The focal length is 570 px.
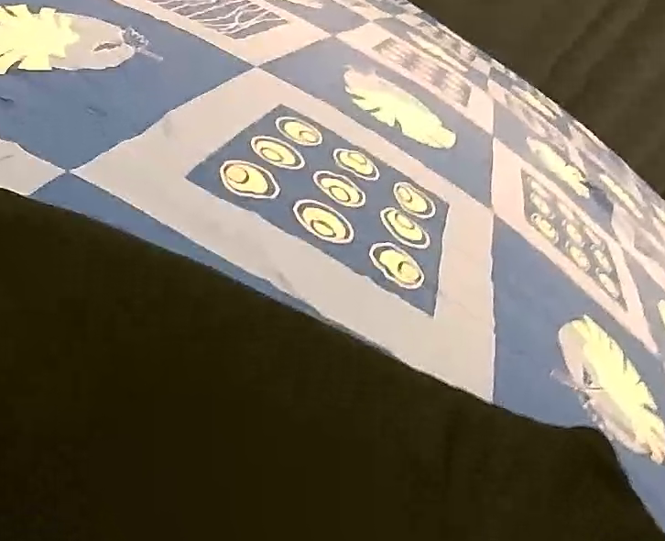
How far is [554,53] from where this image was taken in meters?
2.552

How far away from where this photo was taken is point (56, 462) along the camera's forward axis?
12.5cm

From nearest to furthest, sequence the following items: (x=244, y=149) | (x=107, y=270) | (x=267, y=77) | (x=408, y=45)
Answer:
(x=107, y=270) < (x=244, y=149) < (x=267, y=77) < (x=408, y=45)

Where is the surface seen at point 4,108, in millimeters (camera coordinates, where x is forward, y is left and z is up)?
(248, 164, 94)

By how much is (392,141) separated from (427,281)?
183 mm

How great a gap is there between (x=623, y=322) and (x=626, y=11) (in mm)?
2636

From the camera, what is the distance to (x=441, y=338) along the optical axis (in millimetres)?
276

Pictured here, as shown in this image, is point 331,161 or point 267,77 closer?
point 331,161

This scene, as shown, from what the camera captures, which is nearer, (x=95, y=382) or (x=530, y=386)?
(x=95, y=382)

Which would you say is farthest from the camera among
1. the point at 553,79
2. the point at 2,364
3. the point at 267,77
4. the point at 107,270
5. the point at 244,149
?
the point at 553,79

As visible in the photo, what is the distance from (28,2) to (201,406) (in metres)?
0.384

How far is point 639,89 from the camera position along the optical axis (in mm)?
2514

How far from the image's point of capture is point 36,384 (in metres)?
0.136

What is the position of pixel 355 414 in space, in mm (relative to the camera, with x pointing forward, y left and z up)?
(187, -8, -49)

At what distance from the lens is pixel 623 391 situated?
14.46 inches

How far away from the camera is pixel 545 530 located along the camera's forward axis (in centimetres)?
19.8

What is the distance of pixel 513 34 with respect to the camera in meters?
2.563

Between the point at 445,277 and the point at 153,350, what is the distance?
0.205 metres

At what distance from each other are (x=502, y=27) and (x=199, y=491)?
9.469ft

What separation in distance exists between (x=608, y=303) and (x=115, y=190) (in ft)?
1.430

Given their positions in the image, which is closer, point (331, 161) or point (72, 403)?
point (72, 403)

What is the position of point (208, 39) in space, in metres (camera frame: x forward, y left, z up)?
(0.442, 0.099, 0.200)

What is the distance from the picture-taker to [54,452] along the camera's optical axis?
0.127 metres
